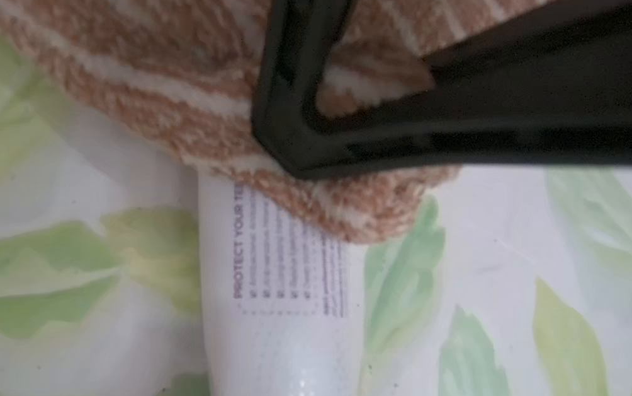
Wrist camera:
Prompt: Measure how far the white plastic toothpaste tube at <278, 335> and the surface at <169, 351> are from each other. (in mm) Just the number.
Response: 29

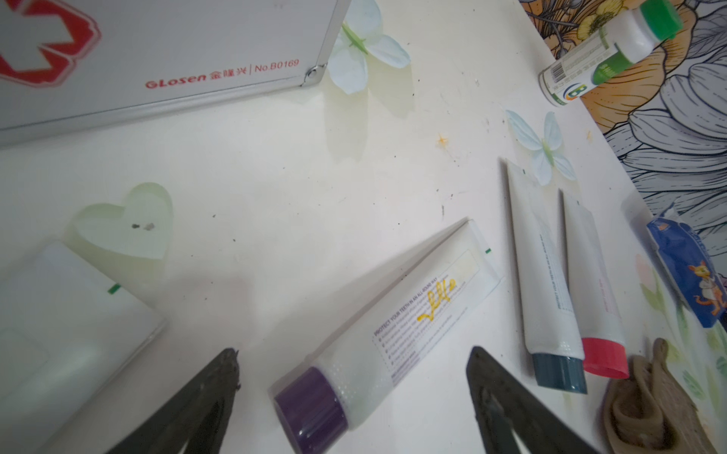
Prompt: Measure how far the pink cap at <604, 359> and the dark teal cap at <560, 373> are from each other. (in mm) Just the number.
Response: 60

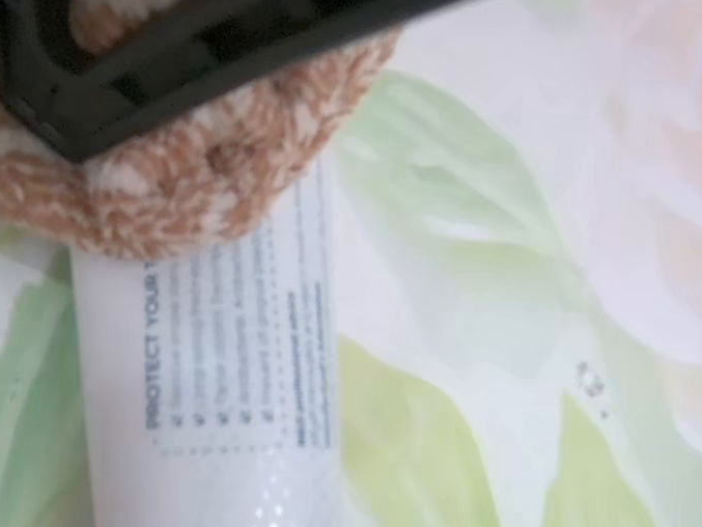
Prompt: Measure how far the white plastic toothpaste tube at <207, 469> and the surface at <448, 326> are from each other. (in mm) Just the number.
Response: 52

